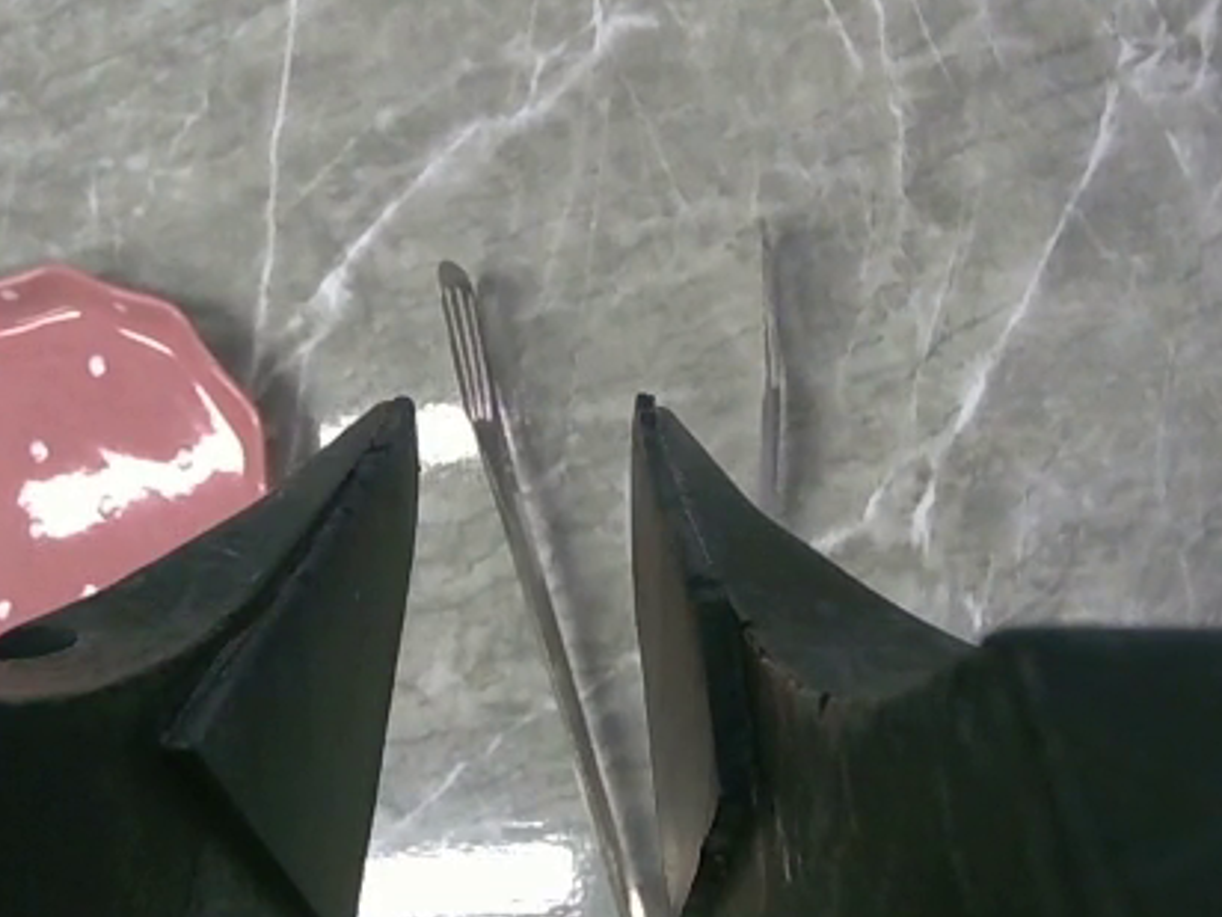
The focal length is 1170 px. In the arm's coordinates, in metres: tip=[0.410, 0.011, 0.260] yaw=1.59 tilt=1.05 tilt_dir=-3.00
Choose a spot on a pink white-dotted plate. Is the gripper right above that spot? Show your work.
Pink white-dotted plate: at (45, 428)
Spot straight below the gripper: (712, 463)
Error right in the image ≈ -0.243 m
Error up in the image ≈ 0.012 m
Image right, in the arm's axes = (cos(yaw), sin(yaw)) = (cos(1.59), sin(1.59)) = (-0.019, 1.000)
Image up, in the arm's axes = (-sin(yaw), cos(yaw)) = (-1.000, -0.019)
Move = error right × image right + error up × image up = -0.243 × (-0.019, 1.000) + 0.012 × (-1.000, -0.019) = (-0.007, -0.243) m
Goal = tip + move = (0.410, 0.011) + (-0.007, -0.243) = (0.403, -0.232) m
Distance to move = √((-0.007)² + (-0.243)²) = 0.243 m
Lined up (within 0.02 m)? 0.243 ≥ 0.02, so no
